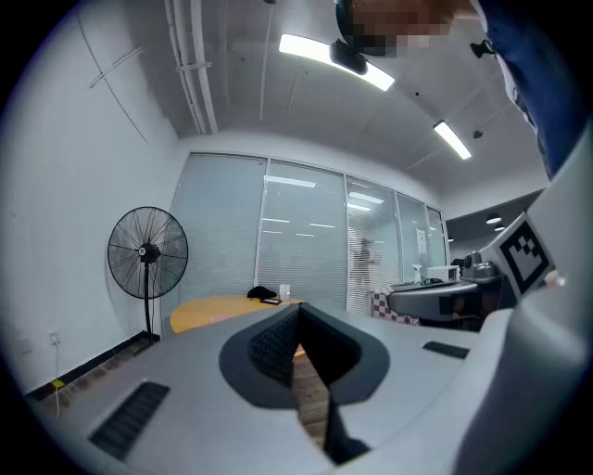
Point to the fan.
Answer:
(149,253)

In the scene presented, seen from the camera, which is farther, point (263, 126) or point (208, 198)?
point (263, 126)

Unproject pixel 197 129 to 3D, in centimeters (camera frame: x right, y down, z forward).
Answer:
(-125.8, -138.2, 128.7)

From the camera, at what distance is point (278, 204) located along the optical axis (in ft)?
5.029

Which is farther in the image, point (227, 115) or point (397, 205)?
point (397, 205)

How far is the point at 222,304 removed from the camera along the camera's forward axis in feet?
2.797

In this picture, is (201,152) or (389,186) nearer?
(201,152)

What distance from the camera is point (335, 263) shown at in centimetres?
158.7

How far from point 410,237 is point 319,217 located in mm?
1717

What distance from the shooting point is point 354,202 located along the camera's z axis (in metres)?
1.790

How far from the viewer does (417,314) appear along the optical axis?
11.7cm

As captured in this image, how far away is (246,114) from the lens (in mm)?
1605

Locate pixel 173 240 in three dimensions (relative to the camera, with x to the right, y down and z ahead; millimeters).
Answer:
(-1123, 24, 1035)

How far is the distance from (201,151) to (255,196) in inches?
36.64

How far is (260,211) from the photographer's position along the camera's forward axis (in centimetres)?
147.3

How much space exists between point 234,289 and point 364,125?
10.543 ft

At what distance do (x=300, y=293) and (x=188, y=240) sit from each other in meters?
1.302

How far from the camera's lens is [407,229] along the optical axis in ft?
6.526
